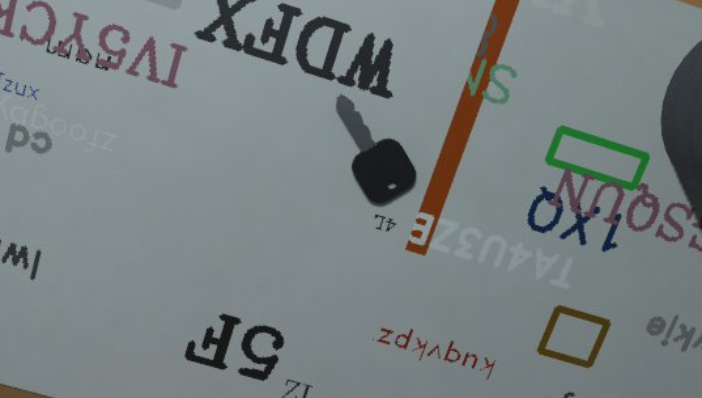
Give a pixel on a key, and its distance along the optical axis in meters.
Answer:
[377,159], 0.283 meters

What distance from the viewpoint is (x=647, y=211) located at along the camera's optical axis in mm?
301

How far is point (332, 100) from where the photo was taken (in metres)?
0.279

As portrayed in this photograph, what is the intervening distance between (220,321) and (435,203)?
0.099 metres

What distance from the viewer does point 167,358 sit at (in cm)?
29.8

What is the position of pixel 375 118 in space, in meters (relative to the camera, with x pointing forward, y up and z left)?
(0.282, 0.031, -0.009)

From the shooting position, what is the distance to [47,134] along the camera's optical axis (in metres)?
0.273

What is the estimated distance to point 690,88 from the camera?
0.899 feet

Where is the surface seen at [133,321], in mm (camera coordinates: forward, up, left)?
(293, -49, 88)

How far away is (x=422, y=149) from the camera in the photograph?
0.287 m

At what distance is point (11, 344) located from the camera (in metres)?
0.291

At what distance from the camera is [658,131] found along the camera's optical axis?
0.963 feet
